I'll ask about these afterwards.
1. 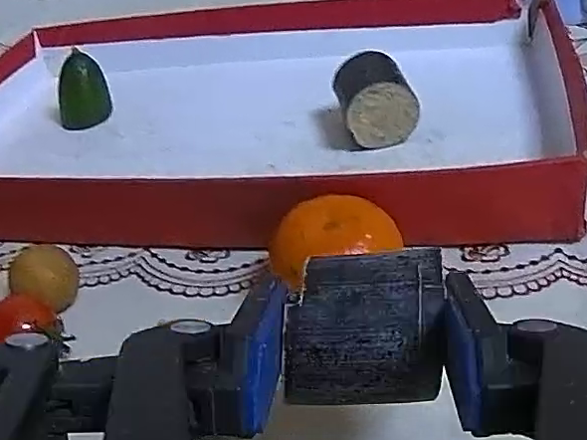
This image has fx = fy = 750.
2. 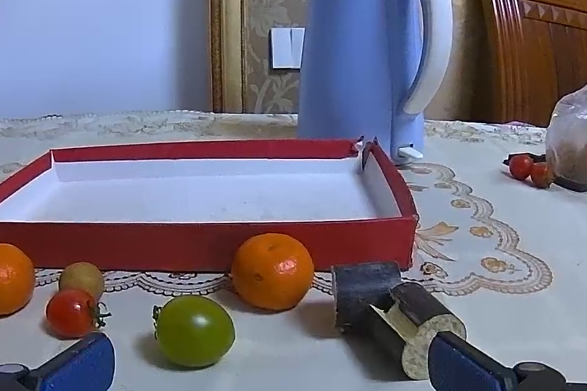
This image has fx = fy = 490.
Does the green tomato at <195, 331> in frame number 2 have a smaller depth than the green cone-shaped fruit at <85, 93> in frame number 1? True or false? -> true
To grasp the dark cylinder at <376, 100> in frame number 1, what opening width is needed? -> around 3.2 centimetres
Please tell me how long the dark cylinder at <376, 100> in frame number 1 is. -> around 4.7 centimetres
